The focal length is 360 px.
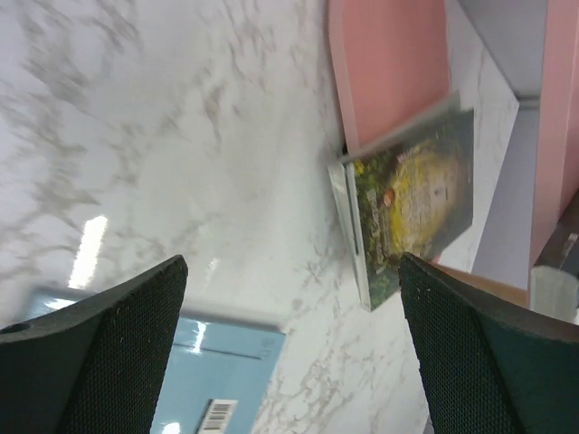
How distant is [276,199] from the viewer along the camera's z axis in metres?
0.32

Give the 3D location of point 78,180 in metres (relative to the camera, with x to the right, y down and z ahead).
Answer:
(-0.134, -0.024, 0.217)

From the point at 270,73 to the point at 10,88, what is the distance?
0.582 feet

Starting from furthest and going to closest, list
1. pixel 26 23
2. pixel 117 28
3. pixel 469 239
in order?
pixel 469 239 → pixel 117 28 → pixel 26 23

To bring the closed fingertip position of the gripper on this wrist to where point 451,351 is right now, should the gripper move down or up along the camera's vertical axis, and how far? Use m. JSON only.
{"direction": "down", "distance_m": 0.019}

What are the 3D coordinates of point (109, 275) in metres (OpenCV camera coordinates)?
(-0.126, 0.039, 0.239)

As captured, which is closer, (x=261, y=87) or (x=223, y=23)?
(x=223, y=23)

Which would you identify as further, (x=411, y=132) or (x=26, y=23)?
(x=411, y=132)

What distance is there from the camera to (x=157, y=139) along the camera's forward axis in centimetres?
24.4

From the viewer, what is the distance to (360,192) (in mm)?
297

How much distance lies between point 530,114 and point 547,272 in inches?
24.29

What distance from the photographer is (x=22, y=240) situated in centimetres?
20.4

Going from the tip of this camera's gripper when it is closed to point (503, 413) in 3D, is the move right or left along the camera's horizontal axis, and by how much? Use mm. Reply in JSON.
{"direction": "right", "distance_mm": 47}

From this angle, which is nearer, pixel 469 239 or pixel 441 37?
pixel 441 37

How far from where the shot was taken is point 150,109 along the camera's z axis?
0.24 metres

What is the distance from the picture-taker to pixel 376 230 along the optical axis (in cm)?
32.2

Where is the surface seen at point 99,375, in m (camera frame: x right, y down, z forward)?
(-0.047, 0.038, 0.085)

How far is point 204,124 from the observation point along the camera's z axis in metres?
0.27

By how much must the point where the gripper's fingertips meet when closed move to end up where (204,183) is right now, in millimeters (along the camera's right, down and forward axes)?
(-68, -45, 125)

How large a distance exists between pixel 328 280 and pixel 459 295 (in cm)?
29.8

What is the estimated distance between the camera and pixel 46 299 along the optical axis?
218 millimetres

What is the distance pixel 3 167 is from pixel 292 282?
0.807 feet

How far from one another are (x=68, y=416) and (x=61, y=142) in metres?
0.18

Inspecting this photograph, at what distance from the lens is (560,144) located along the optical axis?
0.21m

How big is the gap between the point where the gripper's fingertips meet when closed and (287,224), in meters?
0.19

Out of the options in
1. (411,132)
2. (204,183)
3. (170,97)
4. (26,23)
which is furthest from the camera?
(411,132)

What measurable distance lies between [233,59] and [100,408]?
0.25 m
